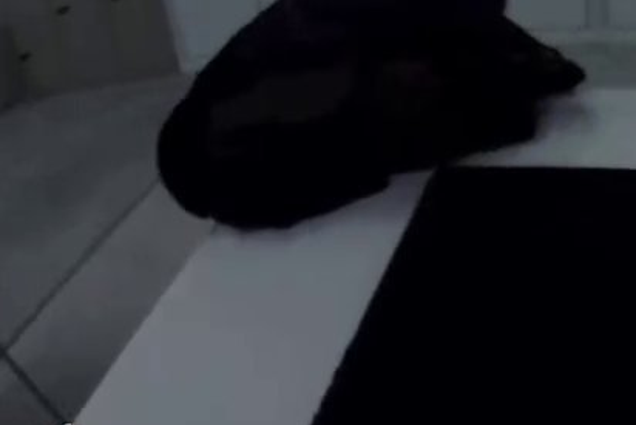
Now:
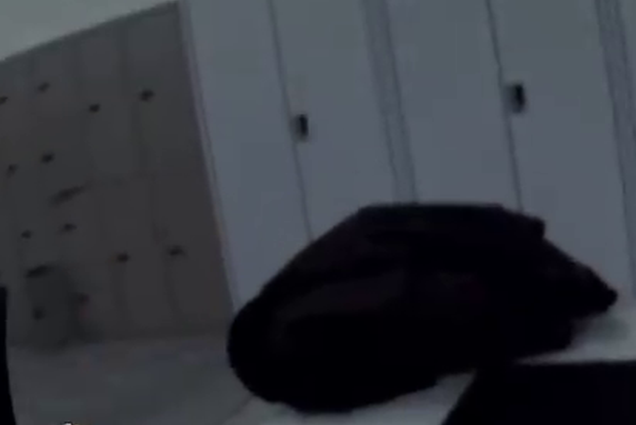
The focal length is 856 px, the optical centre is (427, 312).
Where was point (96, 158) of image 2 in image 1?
out of view
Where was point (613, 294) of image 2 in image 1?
[580, 74]
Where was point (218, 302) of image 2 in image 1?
[160, 44]
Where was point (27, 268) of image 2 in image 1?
out of view
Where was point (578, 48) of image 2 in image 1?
out of view
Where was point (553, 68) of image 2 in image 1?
out of view
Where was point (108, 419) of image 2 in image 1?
[52, 178]
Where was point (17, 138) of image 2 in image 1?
out of view
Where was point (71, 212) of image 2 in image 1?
out of view
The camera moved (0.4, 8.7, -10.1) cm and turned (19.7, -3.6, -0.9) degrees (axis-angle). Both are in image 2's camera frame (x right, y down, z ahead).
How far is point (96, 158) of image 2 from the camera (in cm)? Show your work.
In image 1: out of view, so can't triangulate
Depth ≈ 411.9 cm
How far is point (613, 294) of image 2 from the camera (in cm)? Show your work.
In image 1: (580, 74)
Lens distortion: too large to triangulate
Depth ≈ 109.4 cm
